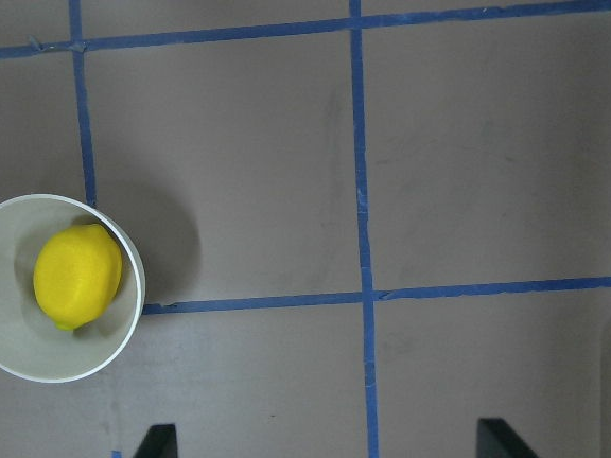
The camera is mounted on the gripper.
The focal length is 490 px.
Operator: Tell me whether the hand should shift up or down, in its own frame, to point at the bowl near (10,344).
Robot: down
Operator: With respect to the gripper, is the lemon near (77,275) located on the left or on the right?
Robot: left
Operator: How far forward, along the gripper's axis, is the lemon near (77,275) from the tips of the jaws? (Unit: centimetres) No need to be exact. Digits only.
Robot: 24
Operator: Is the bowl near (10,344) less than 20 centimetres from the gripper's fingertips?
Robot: No
